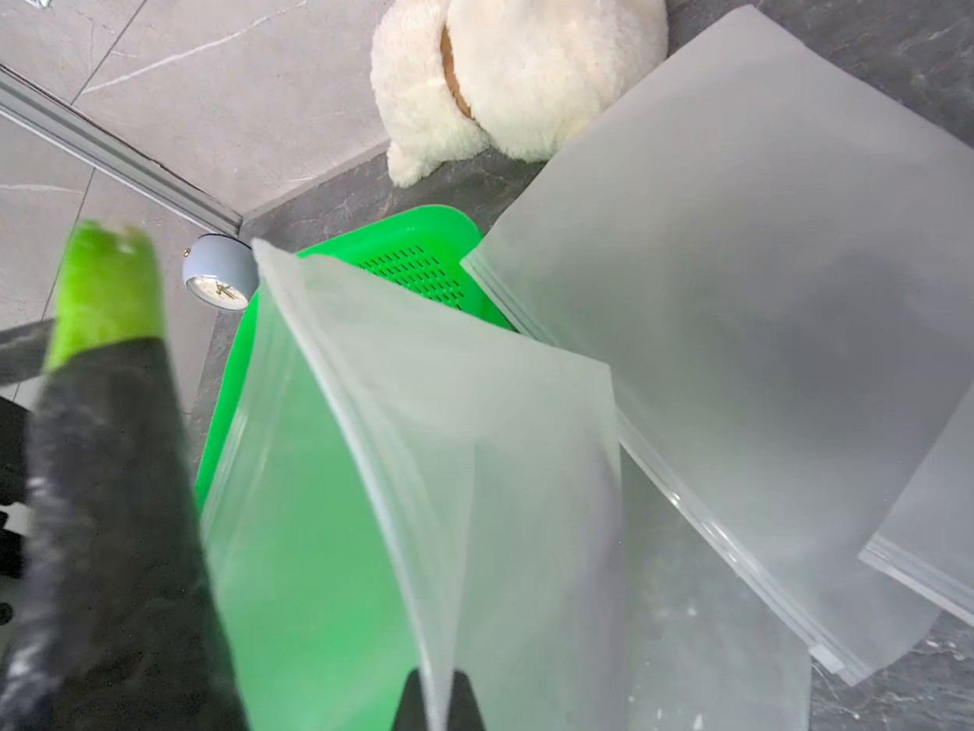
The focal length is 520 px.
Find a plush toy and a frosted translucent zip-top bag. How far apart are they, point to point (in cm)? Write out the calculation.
Plush toy: at (517, 40), depth ≈ 30.1 cm
Frosted translucent zip-top bag: at (766, 244), depth ≈ 22.6 cm
Offset in the image plane ≈ 16.3 cm
Depth offset = 30.1 − 22.6 = 7.5 cm
Distance = √(offset in the image plane² + depth offset²) = √(16.3² + 7.5²) = 17.9 cm
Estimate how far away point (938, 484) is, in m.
0.190
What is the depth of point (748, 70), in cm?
23.6
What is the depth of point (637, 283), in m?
0.244
